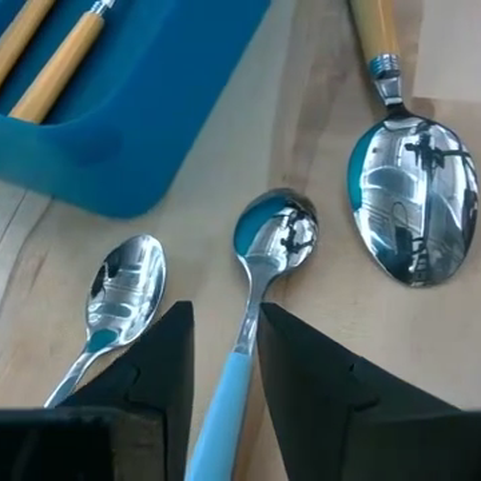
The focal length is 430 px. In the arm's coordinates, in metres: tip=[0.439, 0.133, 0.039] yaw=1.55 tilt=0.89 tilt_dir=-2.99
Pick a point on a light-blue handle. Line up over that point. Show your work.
Light-blue handle: at (221, 420)
Where the gripper would land: (241, 358)
Error right in the image ~ -0.008 m
Error up in the image ~ -0.019 m
Image right, in the arm's axes = (cos(yaw), sin(yaw)) = (cos(1.55), sin(1.55)) = (0.021, 1.000)
Image up, in the arm's axes = (-sin(yaw), cos(yaw)) = (-1.000, 0.021)
Move = error right * image right + error up * image up = -0.008 * (0.021, 1.000) + (-0.019) * (-1.000, 0.021) = (0.019, -0.008) m
Target = tip + move = (0.439, 0.133) + (0.019, -0.008) = (0.458, 0.125) m
Distance to move = sqrt(0.019**2 + (-0.008)**2) = 0.021 m
Lined up to begin with (within 0.02 m)? 0.021 >= 0.02, so no
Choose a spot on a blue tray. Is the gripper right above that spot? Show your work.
Blue tray: at (91, 148)
Where the gripper would land: (241, 358)
Error right in the image ~ -0.036 m
Error up in the image ~ 0.050 m
Image right, in the arm's axes = (cos(yaw), sin(yaw)) = (cos(1.55), sin(1.55)) = (0.021, 1.000)
Image up, in the arm's axes = (-sin(yaw), cos(yaw)) = (-1.000, 0.021)
Move = error right * image right + error up * image up = -0.036 * (0.021, 1.000) + 0.050 * (-1.000, 0.021) = (-0.051, -0.035) m
Target = tip + move = (0.439, 0.133) + (-0.051, -0.035) = (0.388, 0.098) m
Distance to move = sqrt((-0.051)**2 + (-0.035)**2) = 0.062 m
Lined up (within 0.02 m)? 0.062 >= 0.02, so no
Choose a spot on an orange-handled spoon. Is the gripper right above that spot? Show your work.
Orange-handled spoon: at (410, 201)
Where the gripper would land: (241, 358)
Error right in the image ~ 0.063 m
Error up in the image ~ 0.050 m
Image right, in the arm's axes = (cos(yaw), sin(yaw)) = (cos(1.55), sin(1.55)) = (0.021, 1.000)
Image up, in the arm's axes = (-sin(yaw), cos(yaw)) = (-1.000, 0.021)
Move = error right * image right + error up * image up = 0.063 * (0.021, 1.000) + 0.050 * (-1.000, 0.021) = (-0.049, 0.064) m
Target = tip + move = (0.439, 0.133) + (-0.049, 0.064) = (0.390, 0.197) m
Distance to move = sqrt((-0.049)**2 + 0.064**2) = 0.081 m
Lined up (within 0.02 m)? 0.081 >= 0.02, so no
